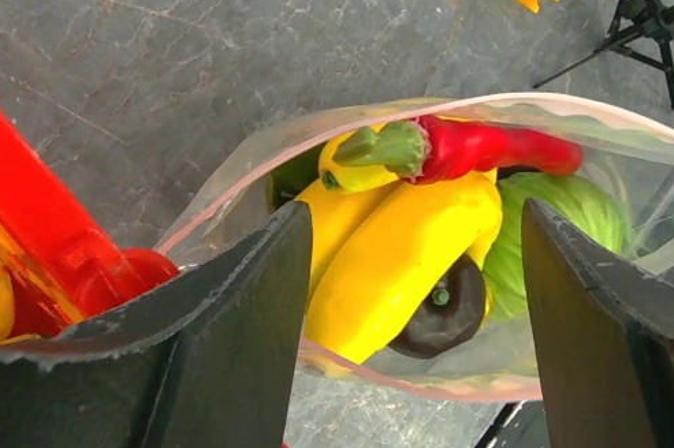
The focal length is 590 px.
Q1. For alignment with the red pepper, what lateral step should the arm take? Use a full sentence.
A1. The lateral offset of the red pepper from the gripper fingertips is 0.2 in to the right.

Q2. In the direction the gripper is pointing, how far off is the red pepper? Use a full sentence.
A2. To be level with the red pepper, the gripper must still advance 1.9 in.

